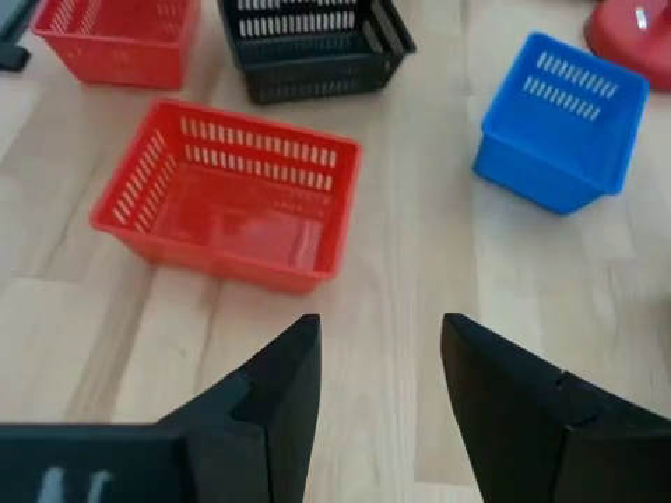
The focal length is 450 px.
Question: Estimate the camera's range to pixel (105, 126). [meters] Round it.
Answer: 0.38

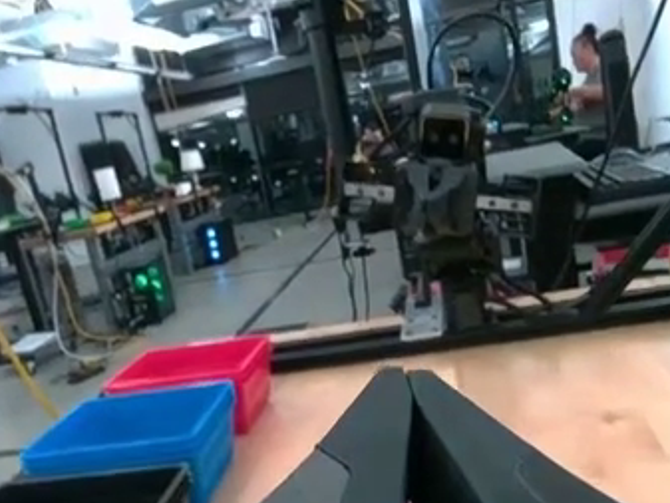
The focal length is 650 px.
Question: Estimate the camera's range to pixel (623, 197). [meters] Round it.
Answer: 1.11

